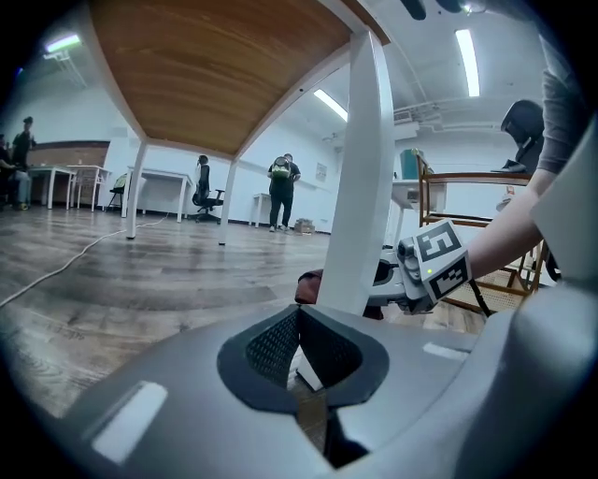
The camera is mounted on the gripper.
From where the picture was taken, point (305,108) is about 2.8 m away.
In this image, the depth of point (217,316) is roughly 0.3 m.
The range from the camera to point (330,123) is 3.3 m.
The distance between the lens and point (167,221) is 1.7 m.
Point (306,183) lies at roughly 3.9 m from the camera.
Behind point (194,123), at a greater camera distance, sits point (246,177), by 2.5 m.
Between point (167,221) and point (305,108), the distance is 3.9 m.
